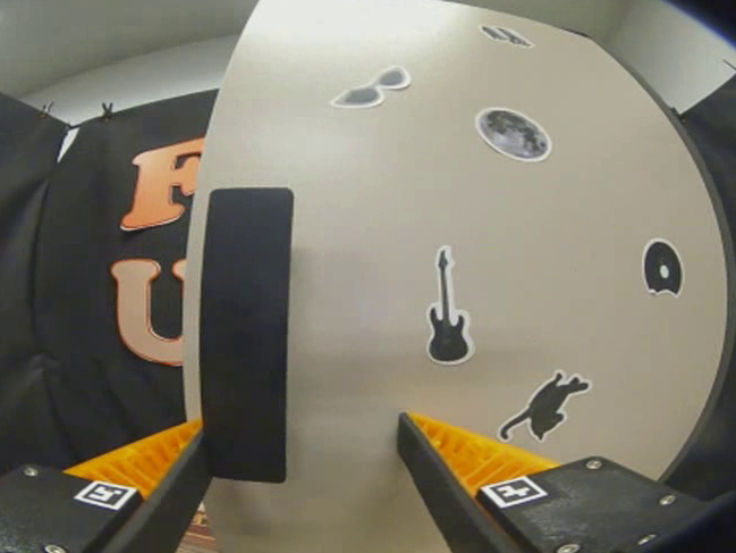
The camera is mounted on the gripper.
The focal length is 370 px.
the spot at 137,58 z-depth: 104 cm
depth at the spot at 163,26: 99 cm
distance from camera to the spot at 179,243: 74 cm
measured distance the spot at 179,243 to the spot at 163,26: 125 cm
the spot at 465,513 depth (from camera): 7 cm
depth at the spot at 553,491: 7 cm
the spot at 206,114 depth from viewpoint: 80 cm
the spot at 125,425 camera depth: 70 cm
